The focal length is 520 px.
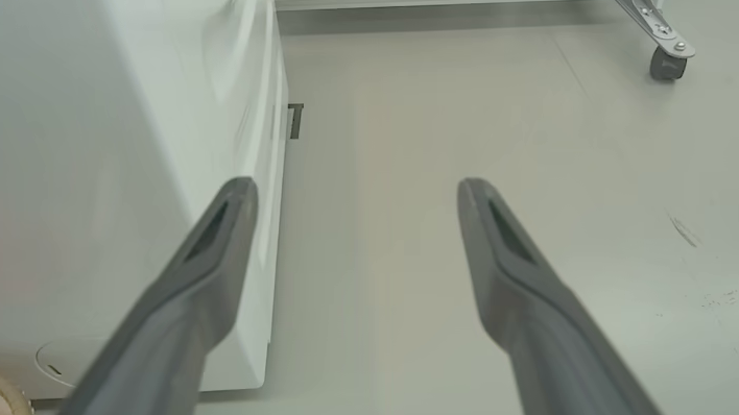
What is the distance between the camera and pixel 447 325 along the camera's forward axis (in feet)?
1.676

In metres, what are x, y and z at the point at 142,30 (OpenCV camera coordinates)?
(-0.098, -0.077, 0.211)

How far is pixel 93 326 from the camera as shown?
34.2 centimetres

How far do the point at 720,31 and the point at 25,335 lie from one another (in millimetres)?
1079

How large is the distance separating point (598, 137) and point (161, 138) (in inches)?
24.53

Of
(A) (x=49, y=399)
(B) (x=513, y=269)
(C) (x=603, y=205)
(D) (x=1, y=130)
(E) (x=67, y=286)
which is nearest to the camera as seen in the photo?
(B) (x=513, y=269)

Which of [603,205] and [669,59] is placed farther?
[669,59]

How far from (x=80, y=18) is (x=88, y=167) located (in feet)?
0.262

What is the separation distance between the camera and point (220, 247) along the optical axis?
87mm

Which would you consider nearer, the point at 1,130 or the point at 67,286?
the point at 1,130

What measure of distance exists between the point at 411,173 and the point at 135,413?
24.12 inches

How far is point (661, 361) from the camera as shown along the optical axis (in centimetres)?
48.3

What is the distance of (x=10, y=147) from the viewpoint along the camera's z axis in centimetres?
22.7

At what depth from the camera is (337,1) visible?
0.845 m

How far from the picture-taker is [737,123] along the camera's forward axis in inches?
28.01

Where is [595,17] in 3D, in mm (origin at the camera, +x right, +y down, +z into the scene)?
(409, -346, 931)

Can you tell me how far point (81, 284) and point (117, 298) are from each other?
0.079 feet

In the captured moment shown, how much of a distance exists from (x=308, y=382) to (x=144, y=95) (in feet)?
1.095

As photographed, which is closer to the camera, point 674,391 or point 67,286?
point 67,286

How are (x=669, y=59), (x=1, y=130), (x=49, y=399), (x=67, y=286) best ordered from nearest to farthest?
(x=1, y=130), (x=67, y=286), (x=49, y=399), (x=669, y=59)

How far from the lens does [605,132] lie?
0.708 metres

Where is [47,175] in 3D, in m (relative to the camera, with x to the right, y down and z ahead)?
(-0.160, -0.016, 0.242)

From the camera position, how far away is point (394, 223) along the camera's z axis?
1.986ft
